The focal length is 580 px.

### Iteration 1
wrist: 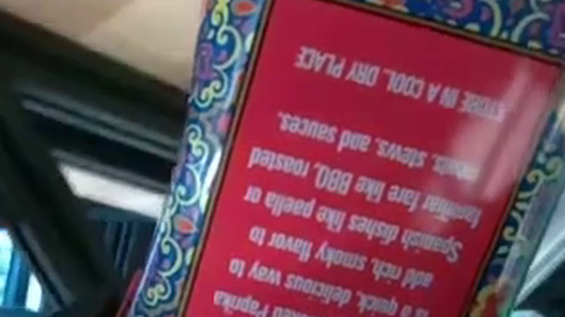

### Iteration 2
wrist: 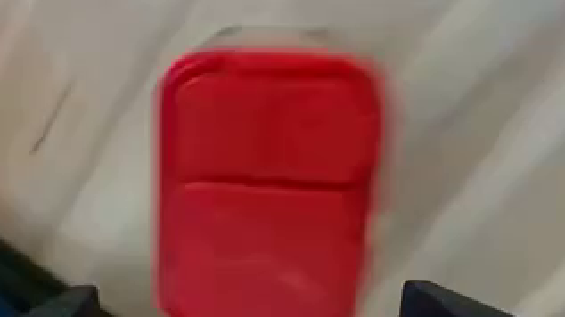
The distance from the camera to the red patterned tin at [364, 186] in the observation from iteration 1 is 6.7cm.
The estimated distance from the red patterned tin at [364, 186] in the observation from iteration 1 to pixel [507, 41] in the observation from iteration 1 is 2.1cm.
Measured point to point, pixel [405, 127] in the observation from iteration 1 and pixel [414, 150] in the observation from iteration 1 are 0.3cm apart.
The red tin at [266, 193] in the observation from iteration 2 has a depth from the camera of 13.0cm.
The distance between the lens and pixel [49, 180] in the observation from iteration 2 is 21.0cm.
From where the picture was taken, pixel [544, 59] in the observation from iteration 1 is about 6.7cm away.
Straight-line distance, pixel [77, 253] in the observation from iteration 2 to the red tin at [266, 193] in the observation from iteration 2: 12.2cm.
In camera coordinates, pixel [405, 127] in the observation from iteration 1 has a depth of 6.6cm.
